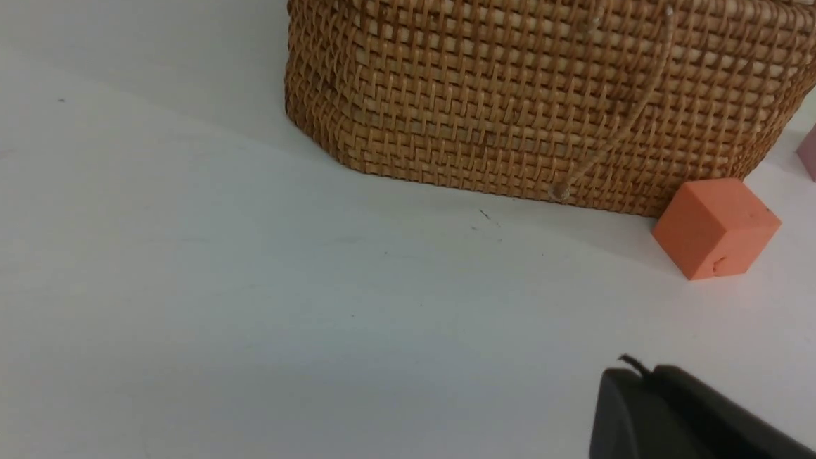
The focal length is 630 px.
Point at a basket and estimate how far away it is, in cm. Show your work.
Location: (489, 97)
Opposite edges: (284, 104), (800, 104)
Size in pixels = 800 − 284 = 516 px
True size ≈ 24.0 cm
Distance = focal length × true size / size in pixels = 630 × 24.0 / 516 = 29.3 cm
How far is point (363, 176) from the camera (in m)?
0.314
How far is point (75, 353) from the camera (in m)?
0.213
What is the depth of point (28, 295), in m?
0.225
